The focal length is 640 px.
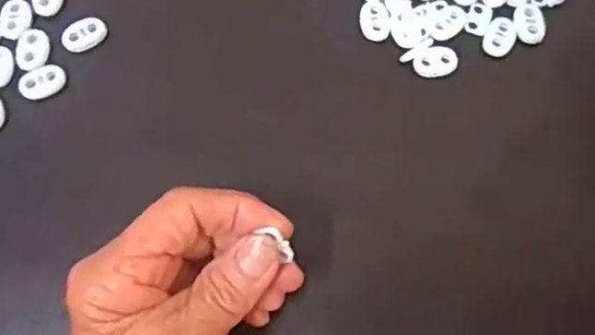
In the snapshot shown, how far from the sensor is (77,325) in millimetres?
235

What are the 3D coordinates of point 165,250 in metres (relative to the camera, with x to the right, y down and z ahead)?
(-0.049, 0.030, 0.244)

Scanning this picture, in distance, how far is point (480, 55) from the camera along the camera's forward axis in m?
0.330

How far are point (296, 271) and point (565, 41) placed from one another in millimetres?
190

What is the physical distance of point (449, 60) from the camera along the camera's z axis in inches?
12.90

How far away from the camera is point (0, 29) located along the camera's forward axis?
336 millimetres

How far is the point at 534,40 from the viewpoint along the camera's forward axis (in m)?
0.330

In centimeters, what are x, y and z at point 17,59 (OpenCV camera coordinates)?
(-14.2, -5.5, 33.1)

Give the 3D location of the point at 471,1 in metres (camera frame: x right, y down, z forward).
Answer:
(0.094, -0.089, 0.338)

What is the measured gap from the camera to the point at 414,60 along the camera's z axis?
0.328 meters

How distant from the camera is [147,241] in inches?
9.47

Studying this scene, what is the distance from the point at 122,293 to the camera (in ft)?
0.771

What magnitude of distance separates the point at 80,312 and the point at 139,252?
1.11 inches

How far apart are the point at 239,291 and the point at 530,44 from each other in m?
0.199

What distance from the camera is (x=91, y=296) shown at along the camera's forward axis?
0.772 ft
